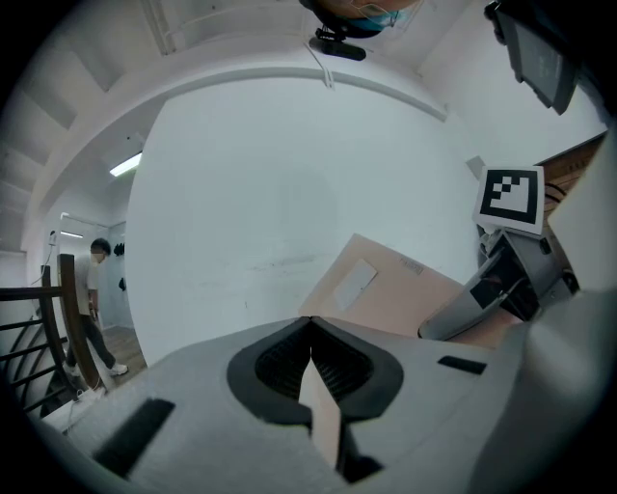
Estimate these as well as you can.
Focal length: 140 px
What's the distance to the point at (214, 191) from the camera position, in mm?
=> 447 mm
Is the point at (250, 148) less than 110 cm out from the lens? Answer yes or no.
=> yes
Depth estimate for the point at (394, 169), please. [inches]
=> 23.3 in
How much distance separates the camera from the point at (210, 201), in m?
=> 0.441 m
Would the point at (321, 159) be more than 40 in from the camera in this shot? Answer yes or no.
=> no
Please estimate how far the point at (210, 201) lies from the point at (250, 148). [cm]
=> 26.0 cm
